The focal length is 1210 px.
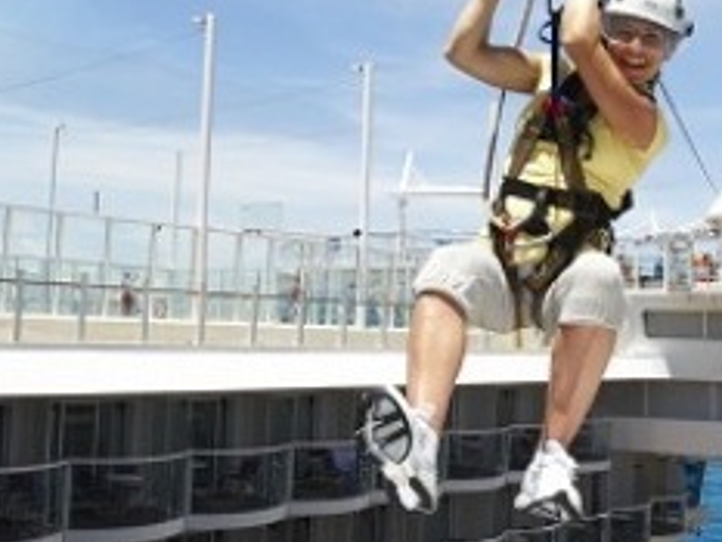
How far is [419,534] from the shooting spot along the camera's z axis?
24601mm

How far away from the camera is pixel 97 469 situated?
18.9 metres

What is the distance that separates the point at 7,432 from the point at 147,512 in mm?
2405

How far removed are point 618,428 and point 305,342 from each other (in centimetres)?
984

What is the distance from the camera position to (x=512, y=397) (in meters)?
27.5

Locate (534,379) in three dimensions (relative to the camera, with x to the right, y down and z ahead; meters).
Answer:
(3.57, 2.21, 24.84)

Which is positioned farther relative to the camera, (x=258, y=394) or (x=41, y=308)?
(x=258, y=394)

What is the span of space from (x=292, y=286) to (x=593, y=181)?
16.6m

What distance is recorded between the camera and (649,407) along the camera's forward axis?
28298 millimetres

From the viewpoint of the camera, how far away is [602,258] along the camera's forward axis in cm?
561

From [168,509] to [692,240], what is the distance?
13776 mm

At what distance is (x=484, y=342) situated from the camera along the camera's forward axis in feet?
87.1

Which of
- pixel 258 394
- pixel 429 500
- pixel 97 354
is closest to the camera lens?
pixel 429 500

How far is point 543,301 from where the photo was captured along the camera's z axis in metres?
5.67

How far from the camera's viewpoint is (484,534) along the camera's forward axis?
83.0ft

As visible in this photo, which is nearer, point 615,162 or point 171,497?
point 615,162

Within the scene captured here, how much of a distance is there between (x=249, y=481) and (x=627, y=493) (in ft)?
40.2

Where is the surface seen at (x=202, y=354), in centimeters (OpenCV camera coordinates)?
(-239, 126, 1849)

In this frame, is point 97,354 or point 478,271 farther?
point 97,354

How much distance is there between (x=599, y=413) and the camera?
1121 inches

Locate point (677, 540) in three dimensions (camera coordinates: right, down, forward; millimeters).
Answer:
(7956, 6752, 30630)

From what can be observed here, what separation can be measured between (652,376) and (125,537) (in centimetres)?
1404

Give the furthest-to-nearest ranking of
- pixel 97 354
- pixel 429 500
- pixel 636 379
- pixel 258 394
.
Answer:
pixel 636 379 → pixel 258 394 → pixel 97 354 → pixel 429 500
